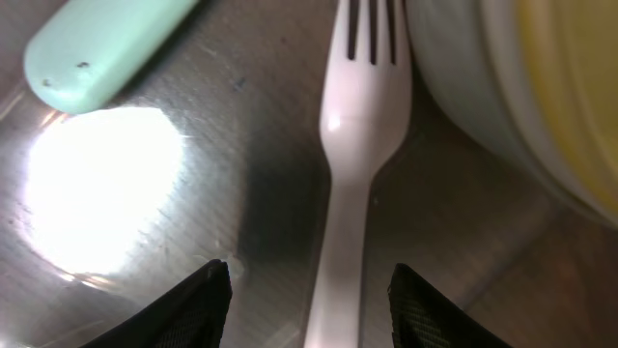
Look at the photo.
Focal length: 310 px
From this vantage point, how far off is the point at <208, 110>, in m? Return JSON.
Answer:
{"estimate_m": 0.094}
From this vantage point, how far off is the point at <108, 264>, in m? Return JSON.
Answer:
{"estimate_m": 0.100}
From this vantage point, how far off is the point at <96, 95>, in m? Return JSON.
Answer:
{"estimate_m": 0.083}
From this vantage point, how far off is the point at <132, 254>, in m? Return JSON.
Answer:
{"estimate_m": 0.100}
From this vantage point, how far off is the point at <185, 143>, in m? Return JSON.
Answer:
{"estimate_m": 0.095}
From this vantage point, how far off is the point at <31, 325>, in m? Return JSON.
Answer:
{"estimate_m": 0.100}
